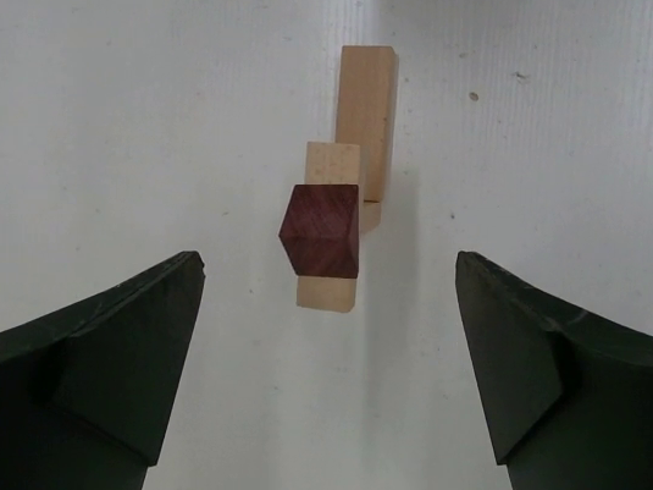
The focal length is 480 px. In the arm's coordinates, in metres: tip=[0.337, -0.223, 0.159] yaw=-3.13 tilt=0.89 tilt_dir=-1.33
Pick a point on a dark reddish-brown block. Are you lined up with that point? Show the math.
Dark reddish-brown block: pixel (320, 229)
Going straight down, the gripper lands at: (400, 230)
Offset right in the image ~ -0.017 m
Offset up in the image ~ 0.007 m
Image right, in the arm's axes = (cos(yaw), sin(yaw)) = (cos(-3.13), sin(-3.13)) = (-1.000, -0.012)
Image up, in the arm's axes = (-sin(yaw), cos(yaw)) = (0.012, -1.000)
Move = offset right * image right + offset up * image up = -0.017 * (-1.000, -0.012) + 0.007 * (0.012, -1.000) = (0.017, -0.007) m
Goal = tip + move = (0.337, -0.223) + (0.017, -0.007) = (0.354, -0.230) m
Distance to move = sqrt(0.017**2 + (-0.007)**2) = 0.018 m
Lined up (within 0.02 m)? 0.018 < 0.02, so yes
